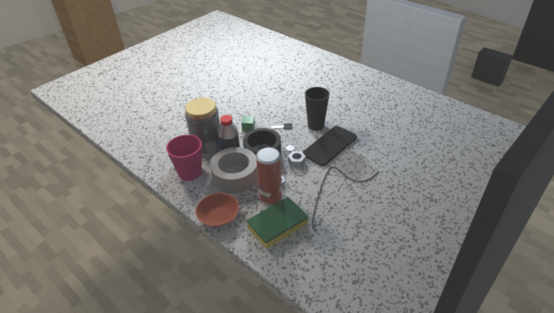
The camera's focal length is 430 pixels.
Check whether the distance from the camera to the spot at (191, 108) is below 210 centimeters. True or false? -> True.
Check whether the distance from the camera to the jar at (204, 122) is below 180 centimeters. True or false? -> True.
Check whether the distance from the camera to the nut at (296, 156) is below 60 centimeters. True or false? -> False.
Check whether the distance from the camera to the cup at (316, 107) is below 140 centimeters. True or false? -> True.
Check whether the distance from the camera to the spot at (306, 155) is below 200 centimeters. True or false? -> True.
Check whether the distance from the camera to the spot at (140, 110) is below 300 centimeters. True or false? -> True.
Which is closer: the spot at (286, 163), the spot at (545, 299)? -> The spot at (286, 163).
